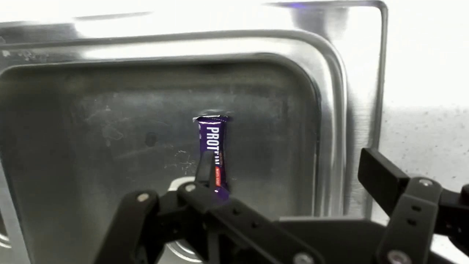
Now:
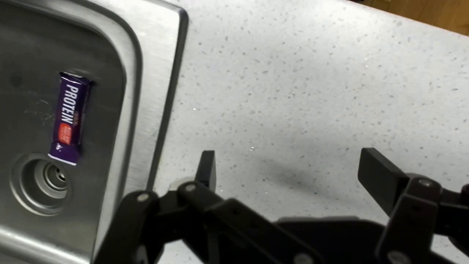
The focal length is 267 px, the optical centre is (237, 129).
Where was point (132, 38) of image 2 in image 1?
[322, 52]
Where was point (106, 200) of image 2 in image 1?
hidden
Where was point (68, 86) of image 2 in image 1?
[208, 129]
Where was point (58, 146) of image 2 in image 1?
hidden
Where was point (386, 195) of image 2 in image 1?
on the gripper
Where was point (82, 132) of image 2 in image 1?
[226, 170]
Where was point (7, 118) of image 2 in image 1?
[149, 178]
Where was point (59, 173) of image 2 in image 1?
hidden
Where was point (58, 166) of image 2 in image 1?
hidden
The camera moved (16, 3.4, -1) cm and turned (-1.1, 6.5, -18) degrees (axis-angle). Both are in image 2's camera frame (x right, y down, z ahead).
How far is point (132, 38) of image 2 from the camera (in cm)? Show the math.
Match in image 1: (322, 52)
Lens distortion: small
With the camera's turn undone = (322, 52) rotated by (1.1, -6.5, 18) degrees = (310, 74)
Shift in x = 310 - 132 = 178 px
Pixels from centre = 310 - 237 = 73 px
Depth = (focal length · move right - pixels from centre · move ahead) / shift = (267 · 16 - 73 · (-1)) / 178 = (4272 - (-73)) / 178 = 4345 / 178 = 24.4 cm
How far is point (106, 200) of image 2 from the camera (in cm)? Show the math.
Match in image 1: hidden, so can't triangulate
Estimated depth ≈ 28.8 cm
